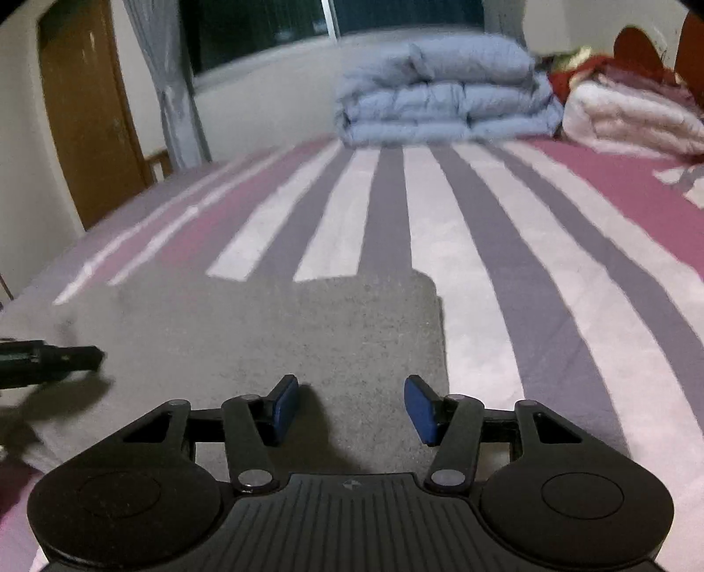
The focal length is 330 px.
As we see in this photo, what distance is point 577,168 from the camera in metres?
0.409

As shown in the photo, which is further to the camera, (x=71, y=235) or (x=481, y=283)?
(x=71, y=235)

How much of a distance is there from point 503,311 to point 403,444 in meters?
0.117

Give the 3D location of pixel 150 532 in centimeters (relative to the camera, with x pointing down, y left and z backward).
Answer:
(3.6, 3.2, -3.7)

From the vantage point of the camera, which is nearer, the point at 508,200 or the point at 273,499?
the point at 273,499

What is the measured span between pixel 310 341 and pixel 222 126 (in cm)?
176.3

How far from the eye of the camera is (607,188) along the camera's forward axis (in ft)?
1.098

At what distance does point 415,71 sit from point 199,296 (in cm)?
67.3

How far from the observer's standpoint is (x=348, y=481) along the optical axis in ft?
0.188

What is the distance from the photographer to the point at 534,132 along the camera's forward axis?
22.91 inches

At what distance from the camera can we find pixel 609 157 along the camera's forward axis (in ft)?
1.516

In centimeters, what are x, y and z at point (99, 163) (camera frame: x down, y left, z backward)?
(-95.8, 164.4, -152.7)

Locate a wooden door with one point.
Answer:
(88,128)

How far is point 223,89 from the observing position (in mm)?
1355

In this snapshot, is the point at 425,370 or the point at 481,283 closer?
the point at 425,370

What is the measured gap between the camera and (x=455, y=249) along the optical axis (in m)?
0.262

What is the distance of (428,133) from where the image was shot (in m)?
0.628

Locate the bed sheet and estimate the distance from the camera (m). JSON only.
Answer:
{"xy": [506, 264], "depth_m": 0.233}

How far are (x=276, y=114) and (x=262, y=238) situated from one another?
1.427 metres
